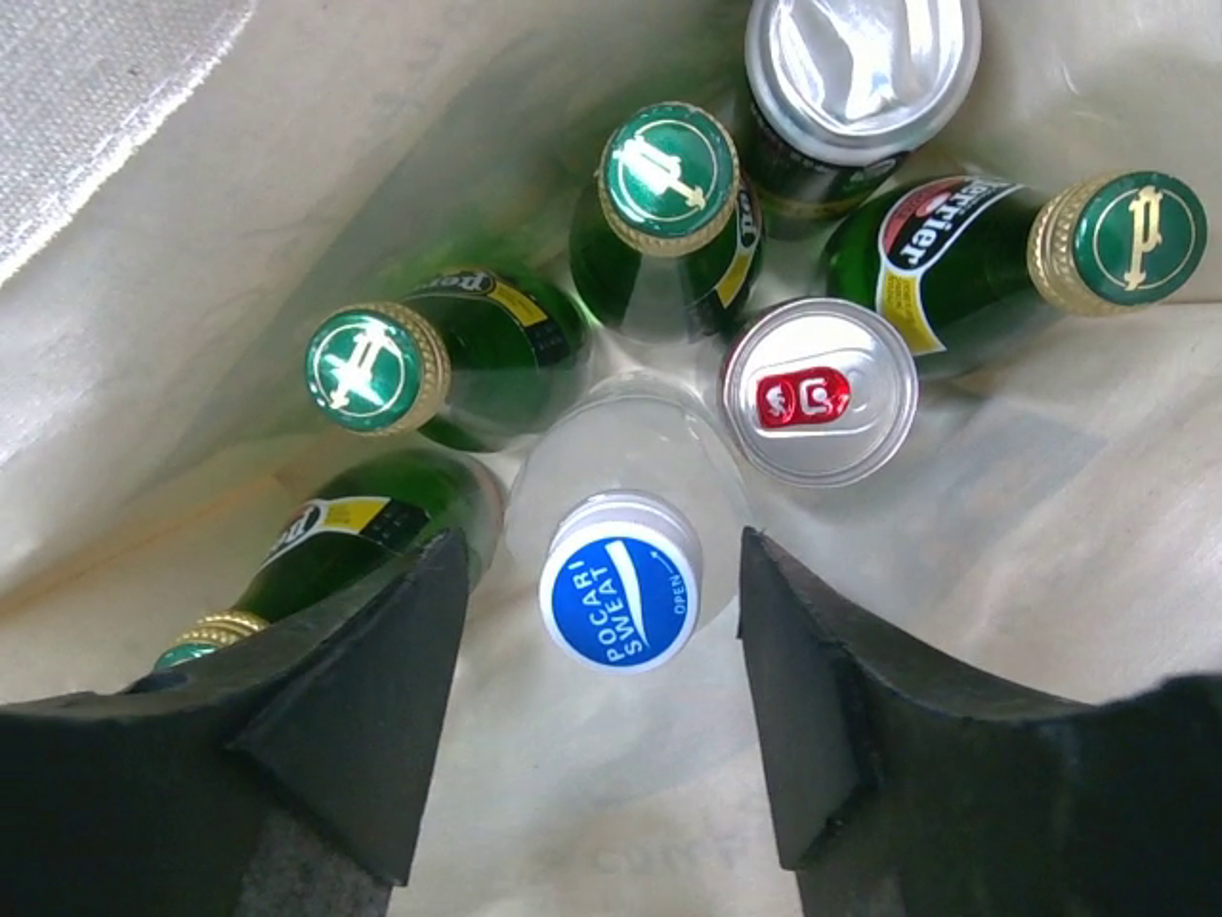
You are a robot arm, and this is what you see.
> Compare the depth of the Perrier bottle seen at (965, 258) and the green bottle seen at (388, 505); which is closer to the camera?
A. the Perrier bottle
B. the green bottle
A
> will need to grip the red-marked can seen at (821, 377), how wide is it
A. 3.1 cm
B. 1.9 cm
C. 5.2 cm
C
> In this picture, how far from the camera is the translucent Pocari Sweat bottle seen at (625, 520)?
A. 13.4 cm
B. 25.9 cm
A
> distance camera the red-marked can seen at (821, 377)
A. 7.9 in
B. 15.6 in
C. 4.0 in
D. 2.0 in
A
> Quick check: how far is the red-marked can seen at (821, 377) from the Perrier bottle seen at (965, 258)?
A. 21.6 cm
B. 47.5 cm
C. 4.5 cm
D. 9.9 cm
C
